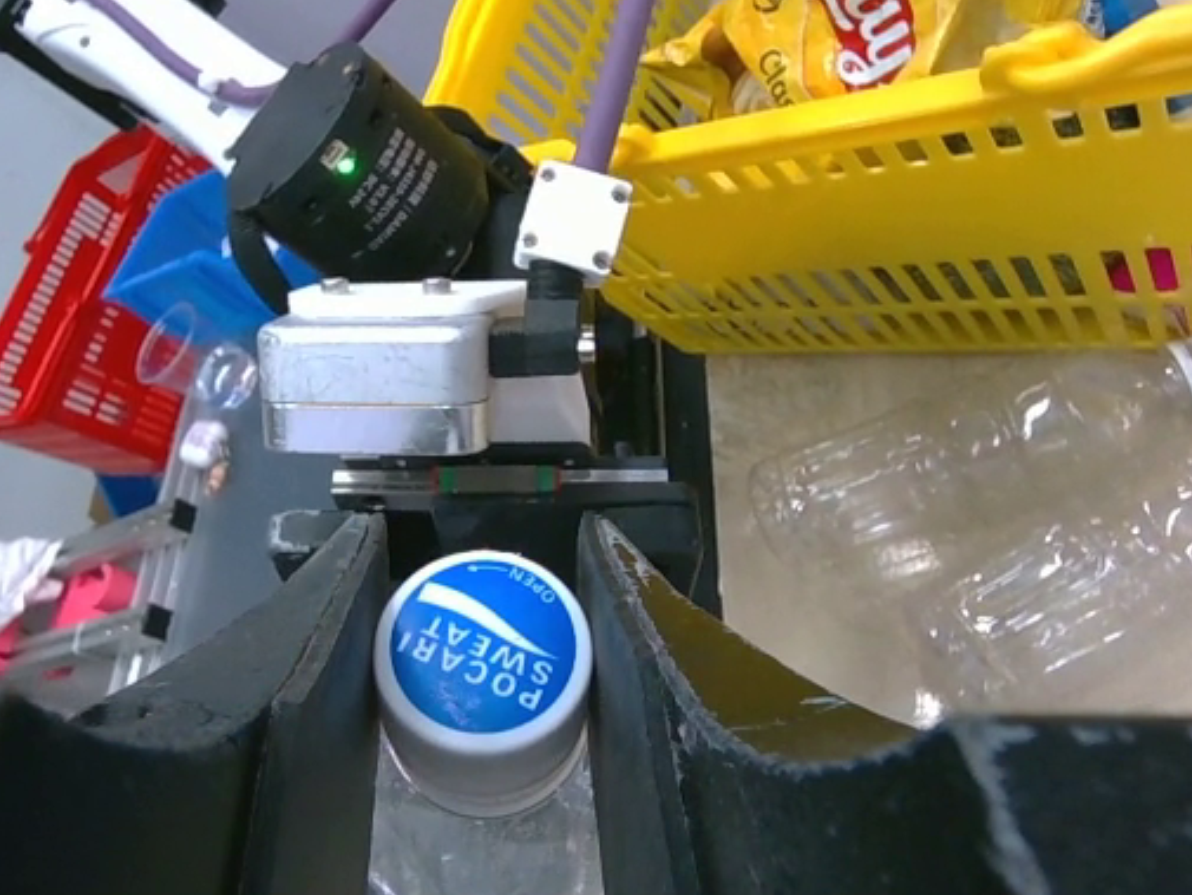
> How wide is the cap at pixel column 485, row 643, so I know how far to open the claw (cm)? Tell me briefly.
The cap at pixel column 485, row 643: about 2.6 cm.
> For the log: distance between the bottle at pixel column 485, row 867 and the cap at pixel column 485, row 643 (cm)? Tell me briefly.
14.5 cm or so.
> Depth to the cap at pixel column 485, row 643, please. Measure in cm. Tell me briefly.
It's roughly 11.3 cm from the lens.
